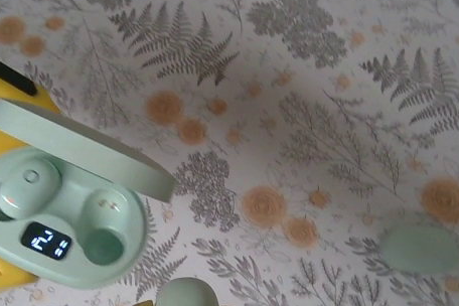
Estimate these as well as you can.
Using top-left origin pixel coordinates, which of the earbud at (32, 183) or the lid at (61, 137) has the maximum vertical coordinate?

The earbud.

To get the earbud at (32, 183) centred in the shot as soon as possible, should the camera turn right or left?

Left.

